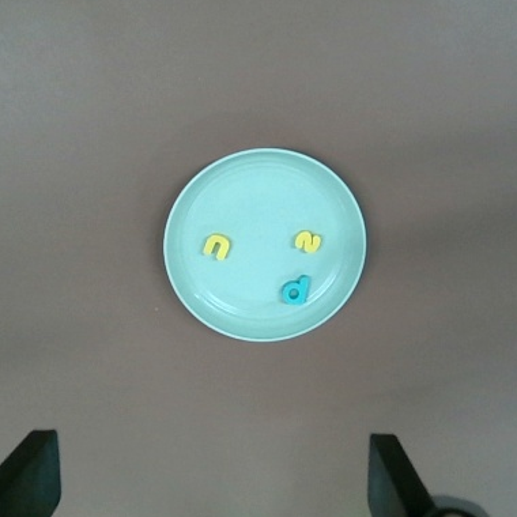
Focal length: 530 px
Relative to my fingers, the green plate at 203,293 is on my left.
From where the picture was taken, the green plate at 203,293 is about 54.4 centimetres away.
